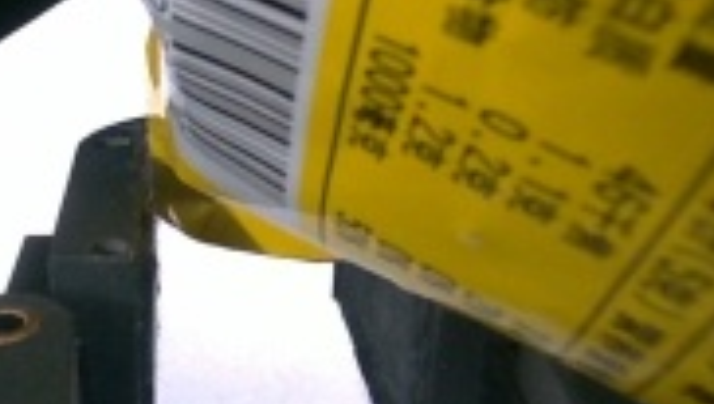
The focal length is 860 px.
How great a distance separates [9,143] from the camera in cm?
33.3

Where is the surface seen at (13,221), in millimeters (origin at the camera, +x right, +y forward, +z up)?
(-129, 305, -8)

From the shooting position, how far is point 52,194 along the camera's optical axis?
0.309 metres

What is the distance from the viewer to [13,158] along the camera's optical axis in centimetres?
32.7

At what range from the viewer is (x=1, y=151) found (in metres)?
0.331

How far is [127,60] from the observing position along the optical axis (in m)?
0.345

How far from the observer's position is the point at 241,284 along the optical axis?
262mm

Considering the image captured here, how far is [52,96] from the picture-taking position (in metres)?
0.345

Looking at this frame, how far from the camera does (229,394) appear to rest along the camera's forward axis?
0.786ft

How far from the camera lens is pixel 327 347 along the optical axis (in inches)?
9.54
